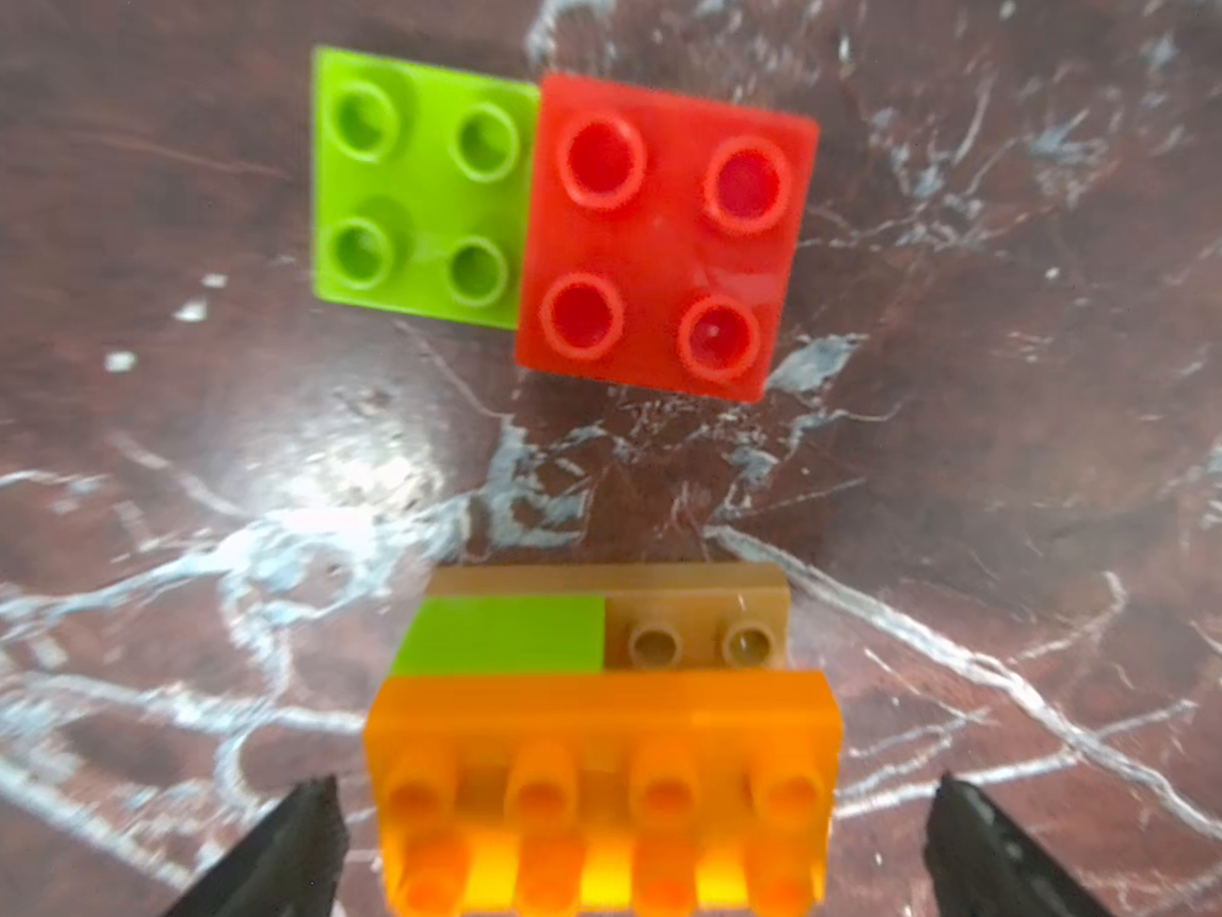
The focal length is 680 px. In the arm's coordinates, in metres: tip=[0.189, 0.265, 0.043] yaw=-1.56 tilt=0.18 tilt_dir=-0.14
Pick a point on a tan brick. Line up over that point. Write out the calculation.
Tan brick: pixel (701, 641)
Going straight down, the gripper lands at: (634, 814)
Error right in the image ≈ 0.012 m
Error up in the image ≈ 0.012 m
Image right, in the arm's axes = (cos(yaw), sin(yaw)) = (cos(-1.56), sin(-1.56)) = (0.011, -1.000)
Image up, in the arm's axes = (-sin(yaw), cos(yaw)) = (1.000, 0.011)
Move = error right · image right + error up · image up = 0.012 · (0.011, -1.000) + 0.012 · (1.000, 0.011) = (0.012, -0.012) m
Goal = tip + move = (0.189, 0.265) + (0.012, -0.012) = (0.201, 0.253) m
Length of the move = √(0.012² + (-0.012)²) = 0.017 m
Lined up before moving (within 0.02 m)? 0.017 < 0.02, so yes
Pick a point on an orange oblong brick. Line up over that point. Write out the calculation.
Orange oblong brick: pixel (601, 726)
Going straight down, the gripper lands at: (634, 814)
Error right in the image ≈ -0.005 m
Error up in the image ≈ 0.016 m
Image right, in the arm's axes = (cos(yaw), sin(yaw)) = (cos(-1.56), sin(-1.56)) = (0.011, -1.000)
Image up, in the arm's axes = (-sin(yaw), cos(yaw)) = (1.000, 0.011)
Move = error right · image right + error up · image up = -0.005 · (0.011, -1.000) + 0.016 · (1.000, 0.011) = (0.016, 0.005) m
Goal = tip + move = (0.189, 0.265) + (0.016, 0.005) = (0.205, 0.270) m
Length of the move = √(0.016² + 0.005²) = 0.017 m
Lined up before moving (within 0.02 m)? 0.017 < 0.02, so yes
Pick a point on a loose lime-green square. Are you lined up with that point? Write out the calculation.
Loose lime-green square: pixel (412, 184)
Going straight down, the gripper lands at: (634, 814)
Error right in the image ≈ -0.031 m
Error up in the image ≈ 0.079 m
Image right, in the arm's axes = (cos(yaw), sin(yaw)) = (cos(-1.56), sin(-1.56)) = (0.011, -1.000)
Image up, in the arm's axes = (-sin(yaw), cos(yaw)) = (1.000, 0.011)
Move = error right · image right + error up · image up = -0.031 · (0.011, -1.000) + 0.079 · (1.000, 0.011) = (0.079, 0.032) m
Goal = tip + move = (0.189, 0.265) + (0.079, 0.032) = (0.268, 0.297) m
Length of the move = √(0.079² + 0.032²) = 0.085 m
Lined up (within 0.02 m)? 0.085 ≥ 0.02, so no
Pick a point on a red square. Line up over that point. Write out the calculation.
Red square: pixel (671, 234)
Going straight down, the gripper lands at: (634, 814)
Error right in the image ≈ 0.004 m
Error up in the image ≈ 0.074 m
Image right, in the arm's axes = (cos(yaw), sin(yaw)) = (cos(-1.56), sin(-1.56)) = (0.011, -1.000)
Image up, in the arm's axes = (-sin(yaw), cos(yaw)) = (1.000, 0.011)
Move = error right · image right + error up · image up = 0.004 · (0.011, -1.000) + 0.074 · (1.000, 0.011) = (0.074, -0.003) m
Goal = tip + move = (0.189, 0.265) + (0.074, -0.003) = (0.263, 0.262) m
Length of the move = √(0.074² + (-0.003)²) = 0.074 m
Lined up before moving (within 0.02 m)? 0.074 ≥ 0.02, so no
